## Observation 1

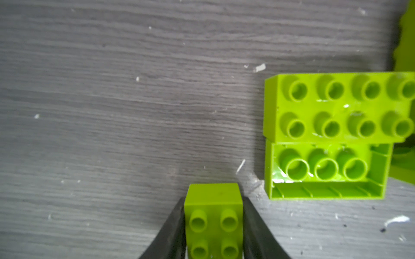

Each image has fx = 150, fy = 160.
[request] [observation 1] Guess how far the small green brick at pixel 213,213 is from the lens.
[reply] 7.7 cm
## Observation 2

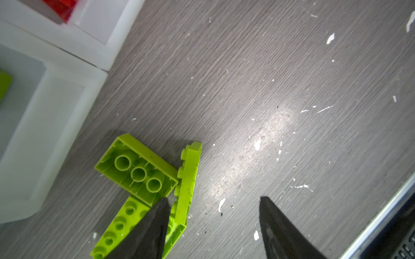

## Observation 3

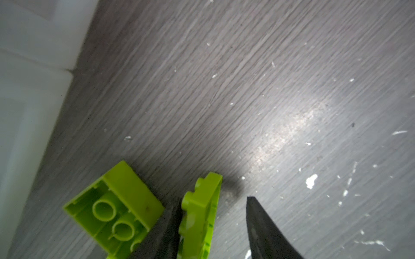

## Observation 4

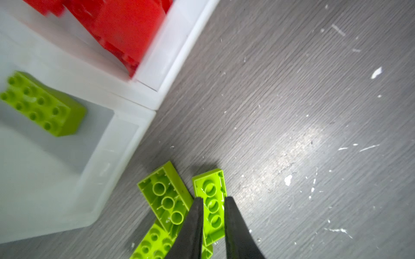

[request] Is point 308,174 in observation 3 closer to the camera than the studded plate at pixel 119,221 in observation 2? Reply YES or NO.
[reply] YES
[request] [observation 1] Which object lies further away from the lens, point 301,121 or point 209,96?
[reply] Point 209,96
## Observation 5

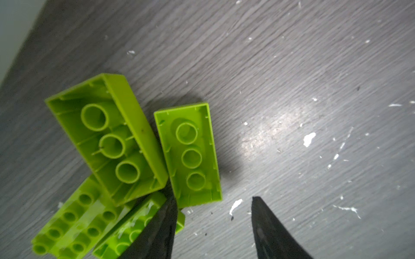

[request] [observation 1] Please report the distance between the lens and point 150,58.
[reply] 8.4 cm
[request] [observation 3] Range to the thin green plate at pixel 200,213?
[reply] 7.0 cm
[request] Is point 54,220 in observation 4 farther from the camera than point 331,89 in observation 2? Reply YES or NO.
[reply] NO
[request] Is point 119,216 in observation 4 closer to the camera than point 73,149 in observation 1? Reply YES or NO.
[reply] NO
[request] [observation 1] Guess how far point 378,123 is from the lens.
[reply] 6.9 cm
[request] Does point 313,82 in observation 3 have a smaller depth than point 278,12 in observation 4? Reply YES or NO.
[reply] YES
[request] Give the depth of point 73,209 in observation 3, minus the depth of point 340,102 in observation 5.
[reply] -2.0 cm
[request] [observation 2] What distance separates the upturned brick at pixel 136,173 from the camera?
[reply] 13.1 cm
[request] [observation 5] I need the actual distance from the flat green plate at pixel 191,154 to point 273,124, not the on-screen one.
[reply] 6.1 cm
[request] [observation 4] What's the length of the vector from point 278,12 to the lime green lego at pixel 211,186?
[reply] 17.9 cm
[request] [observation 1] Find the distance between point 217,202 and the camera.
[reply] 7.8 cm
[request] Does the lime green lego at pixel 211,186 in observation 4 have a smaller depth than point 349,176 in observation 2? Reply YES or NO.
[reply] YES
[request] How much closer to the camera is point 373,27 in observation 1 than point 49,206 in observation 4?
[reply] 4.3 cm
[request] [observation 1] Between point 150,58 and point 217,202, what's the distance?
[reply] 8.5 cm
